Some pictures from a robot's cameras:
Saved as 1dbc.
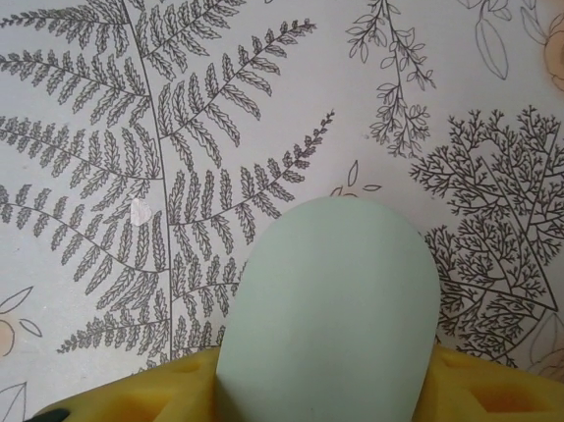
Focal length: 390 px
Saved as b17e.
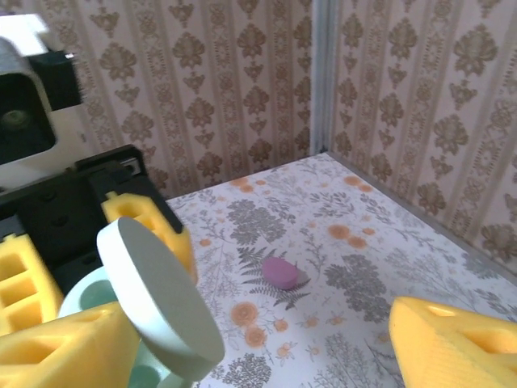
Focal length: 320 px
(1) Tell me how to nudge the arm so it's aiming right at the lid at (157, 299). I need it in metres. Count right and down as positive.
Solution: [-0.029, -0.009]
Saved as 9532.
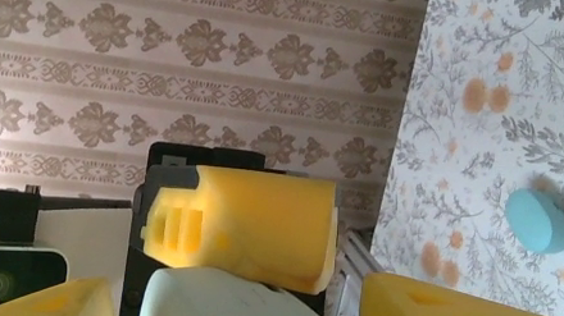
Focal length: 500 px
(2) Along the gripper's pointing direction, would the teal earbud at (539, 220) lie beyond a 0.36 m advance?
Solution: no
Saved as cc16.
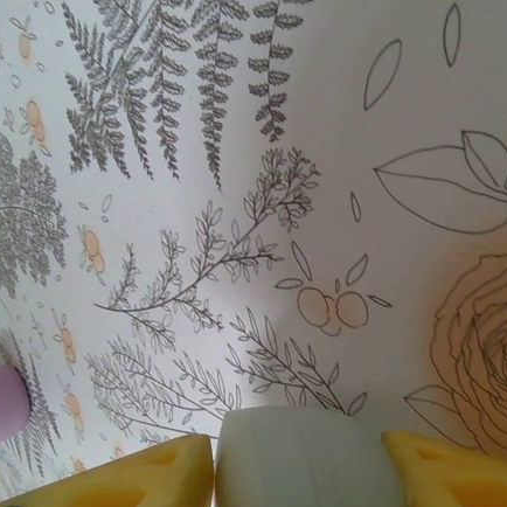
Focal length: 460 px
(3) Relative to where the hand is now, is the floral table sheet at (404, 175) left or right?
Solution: right
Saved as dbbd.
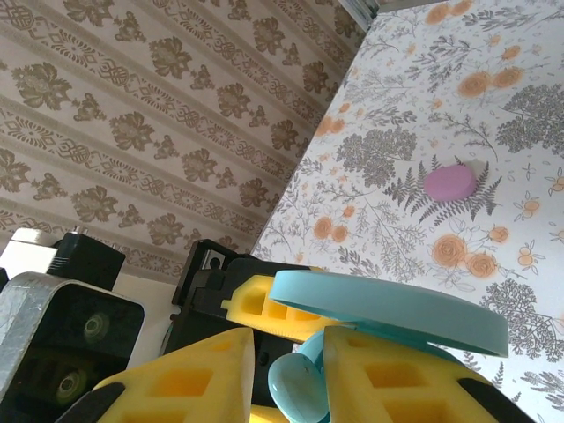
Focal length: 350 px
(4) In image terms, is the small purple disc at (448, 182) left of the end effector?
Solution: no
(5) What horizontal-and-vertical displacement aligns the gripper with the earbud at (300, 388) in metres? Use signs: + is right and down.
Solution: [0.003, 0.017]
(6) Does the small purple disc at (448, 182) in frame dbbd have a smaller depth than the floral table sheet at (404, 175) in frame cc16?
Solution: no
